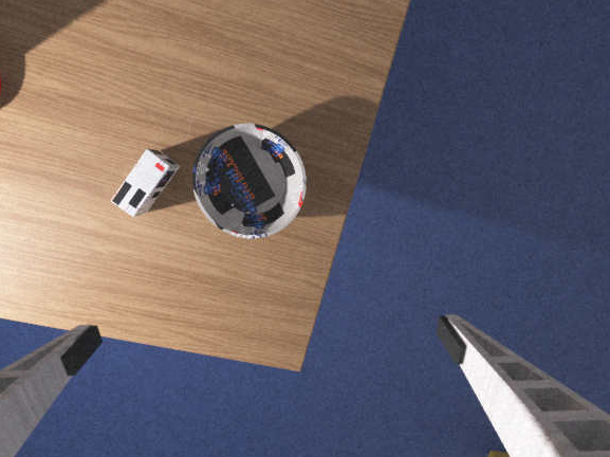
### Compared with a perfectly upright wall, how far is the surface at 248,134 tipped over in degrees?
20

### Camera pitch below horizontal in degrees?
78

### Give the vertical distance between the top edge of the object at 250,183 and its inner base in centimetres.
4.1

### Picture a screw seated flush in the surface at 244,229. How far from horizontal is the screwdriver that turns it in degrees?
18

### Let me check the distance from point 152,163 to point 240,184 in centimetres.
8.5

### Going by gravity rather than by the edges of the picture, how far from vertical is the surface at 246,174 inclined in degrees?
90

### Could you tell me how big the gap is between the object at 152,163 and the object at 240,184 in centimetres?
2.4

